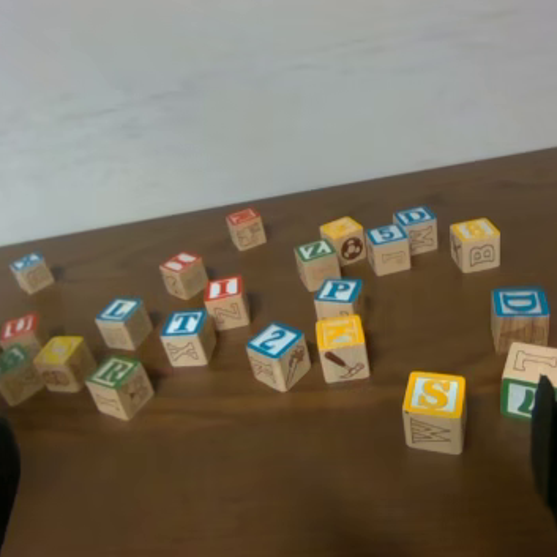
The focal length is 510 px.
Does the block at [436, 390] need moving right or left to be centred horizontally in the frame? Left.
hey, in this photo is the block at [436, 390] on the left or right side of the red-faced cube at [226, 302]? Right.
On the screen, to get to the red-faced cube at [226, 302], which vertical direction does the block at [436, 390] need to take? Up.
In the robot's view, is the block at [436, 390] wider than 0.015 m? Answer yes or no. Yes.
